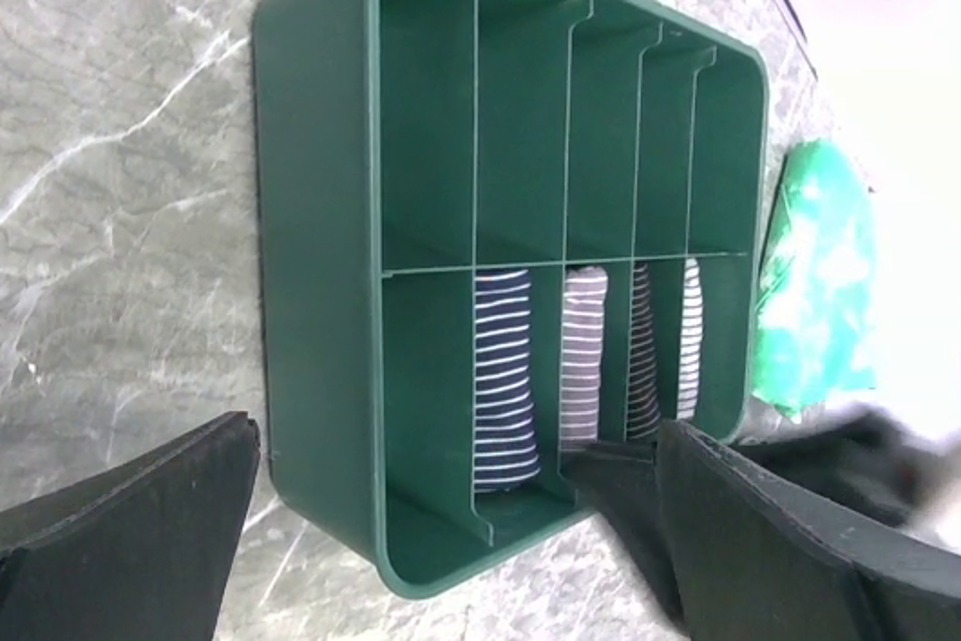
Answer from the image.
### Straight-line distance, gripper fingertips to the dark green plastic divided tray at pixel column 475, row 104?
16.3 cm

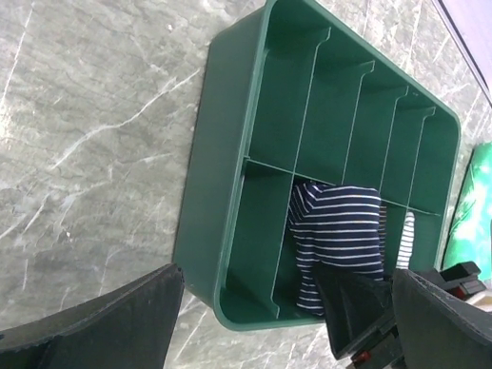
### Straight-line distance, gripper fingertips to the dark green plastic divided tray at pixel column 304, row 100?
18.6 cm

